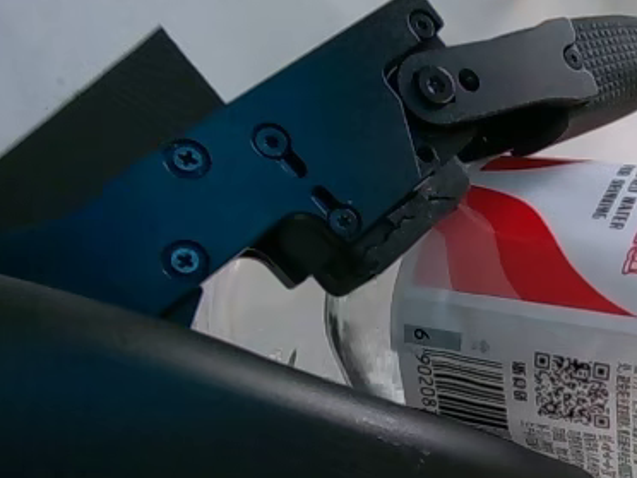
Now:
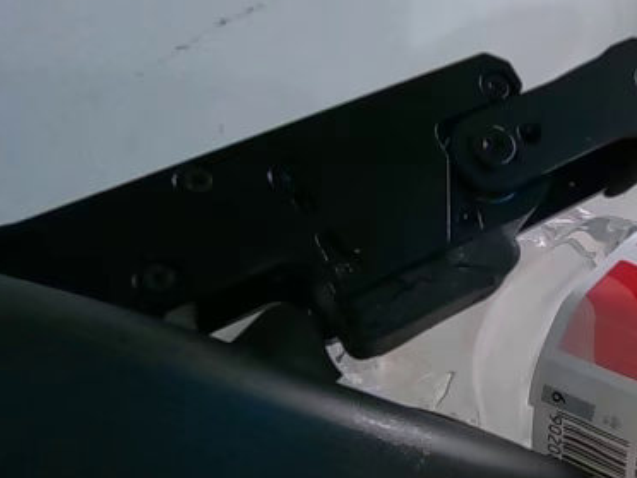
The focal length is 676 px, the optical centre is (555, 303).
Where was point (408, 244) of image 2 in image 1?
moved
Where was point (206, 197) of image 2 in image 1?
on the gripper
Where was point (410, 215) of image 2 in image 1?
moved
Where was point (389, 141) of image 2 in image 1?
moved
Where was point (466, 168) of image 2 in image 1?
moved
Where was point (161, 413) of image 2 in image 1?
on the gripper
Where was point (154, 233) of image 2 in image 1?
moved
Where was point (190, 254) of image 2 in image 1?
moved
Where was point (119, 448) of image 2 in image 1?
on the gripper
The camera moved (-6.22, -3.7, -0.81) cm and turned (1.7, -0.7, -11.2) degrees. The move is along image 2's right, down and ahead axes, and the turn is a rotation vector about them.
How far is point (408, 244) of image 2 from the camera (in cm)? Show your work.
Same point in image 1: it moved, so can't triangulate
Estimated depth ~ 7.9 cm
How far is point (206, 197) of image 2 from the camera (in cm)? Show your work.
Same point in image 1: it moves with the camera, so can't triangulate
Estimated depth ~ 7.1 cm
